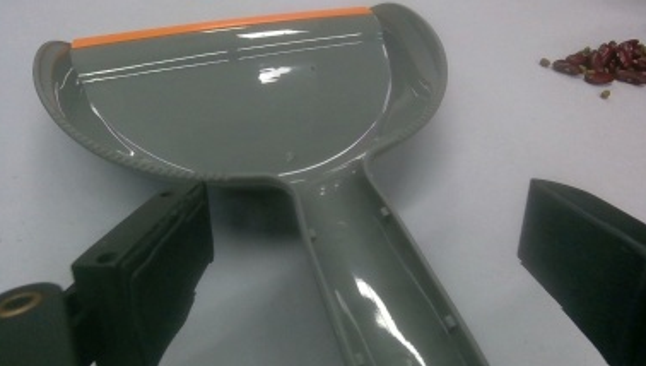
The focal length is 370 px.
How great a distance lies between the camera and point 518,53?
23.1 centimetres

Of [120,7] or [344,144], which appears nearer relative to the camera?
[344,144]

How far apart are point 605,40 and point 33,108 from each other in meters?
0.346

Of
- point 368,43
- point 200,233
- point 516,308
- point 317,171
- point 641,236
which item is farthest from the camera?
point 368,43

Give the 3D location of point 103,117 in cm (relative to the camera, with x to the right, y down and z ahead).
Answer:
(-10.2, -3.1, 17.3)

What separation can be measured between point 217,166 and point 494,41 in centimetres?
19.6

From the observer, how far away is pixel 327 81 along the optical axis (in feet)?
0.652

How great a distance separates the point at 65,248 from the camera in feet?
0.442

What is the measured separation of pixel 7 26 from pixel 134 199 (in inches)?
6.28

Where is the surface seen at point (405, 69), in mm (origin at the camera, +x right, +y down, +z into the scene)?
(46, -63, 204)

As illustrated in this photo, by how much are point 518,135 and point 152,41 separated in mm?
201

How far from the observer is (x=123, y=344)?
0.062m

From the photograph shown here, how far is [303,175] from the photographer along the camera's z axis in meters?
0.159

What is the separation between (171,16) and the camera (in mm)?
233

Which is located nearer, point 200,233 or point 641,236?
point 641,236

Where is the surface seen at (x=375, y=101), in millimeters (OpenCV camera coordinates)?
(27, -43, 194)

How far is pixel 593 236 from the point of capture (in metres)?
0.070

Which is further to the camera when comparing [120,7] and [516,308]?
[120,7]

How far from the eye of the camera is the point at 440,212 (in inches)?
6.08

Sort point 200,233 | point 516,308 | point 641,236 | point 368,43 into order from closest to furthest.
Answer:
point 641,236 → point 200,233 → point 516,308 → point 368,43

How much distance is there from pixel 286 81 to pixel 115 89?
0.085 meters

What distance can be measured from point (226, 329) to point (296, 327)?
2.3 centimetres

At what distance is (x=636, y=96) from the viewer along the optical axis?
0.211 m
